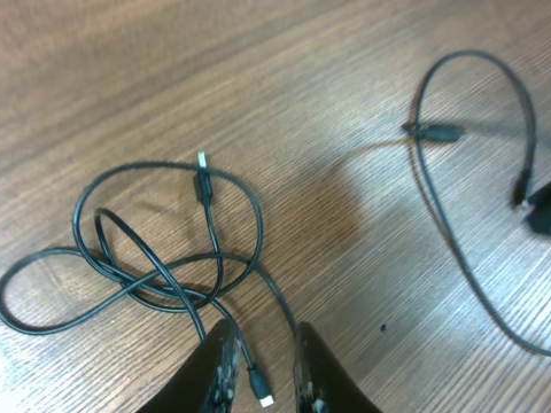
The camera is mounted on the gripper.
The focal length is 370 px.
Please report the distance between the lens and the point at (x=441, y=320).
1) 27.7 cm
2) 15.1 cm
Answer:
1
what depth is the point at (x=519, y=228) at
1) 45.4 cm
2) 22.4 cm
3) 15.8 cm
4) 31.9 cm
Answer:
4
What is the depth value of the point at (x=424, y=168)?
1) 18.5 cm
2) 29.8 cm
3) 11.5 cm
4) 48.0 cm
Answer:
2
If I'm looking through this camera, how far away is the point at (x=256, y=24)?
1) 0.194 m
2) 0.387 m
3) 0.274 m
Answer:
3
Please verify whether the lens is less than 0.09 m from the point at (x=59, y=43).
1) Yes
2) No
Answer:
2
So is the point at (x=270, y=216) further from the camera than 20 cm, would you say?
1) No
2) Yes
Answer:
2
